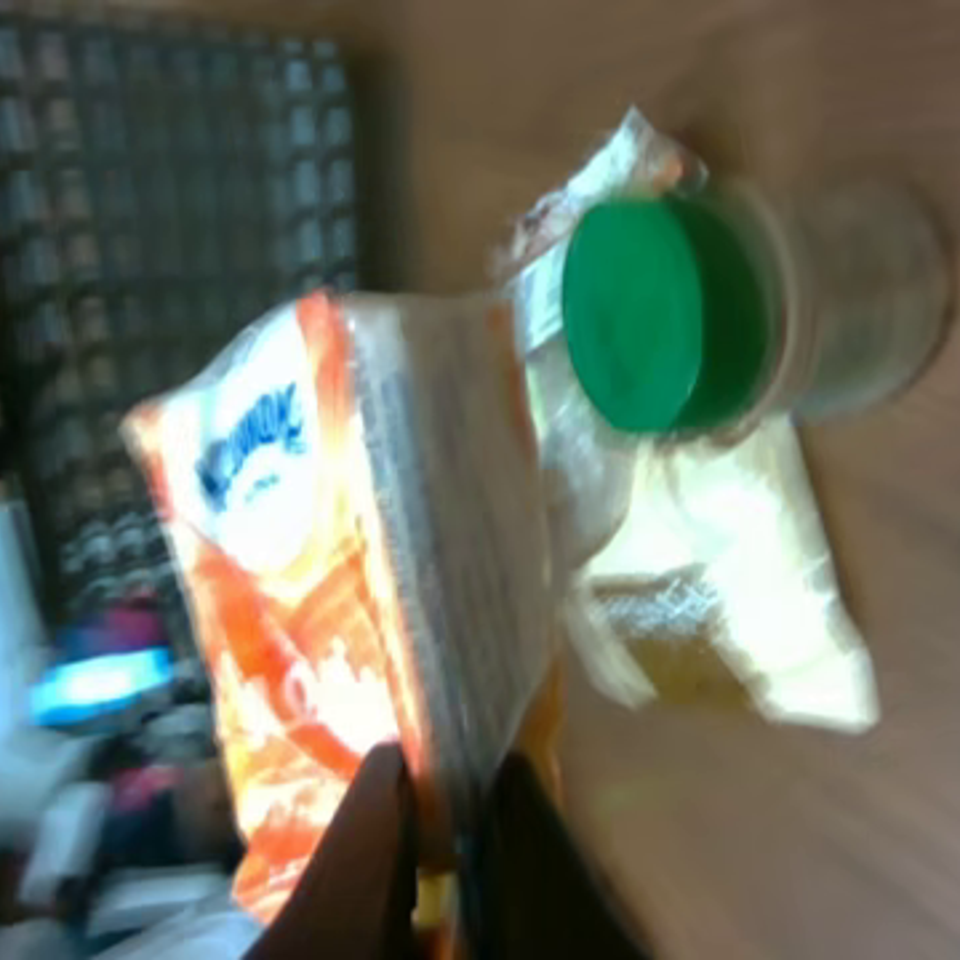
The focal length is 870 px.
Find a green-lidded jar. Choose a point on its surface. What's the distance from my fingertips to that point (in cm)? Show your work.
Where the fingertips would meet: pixel (473, 794), depth: about 9.5 cm
Green-lidded jar: pixel (753, 308), depth: about 20.5 cm
Ahead = object depth - fingertip depth = 20.5 - 9.5 = 11.0 cm
Right of the fingertips: about 6.6 cm
Down from the fingertips: about -7.5 cm
Distance = sqrt(ahead^2 + right^2 + down^2) = sqrt(11.0^2 + 6.6^2 + (-7.5)^2) = 14.9 cm
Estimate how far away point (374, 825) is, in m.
0.074
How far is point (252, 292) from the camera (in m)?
0.565
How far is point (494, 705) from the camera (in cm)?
8.5
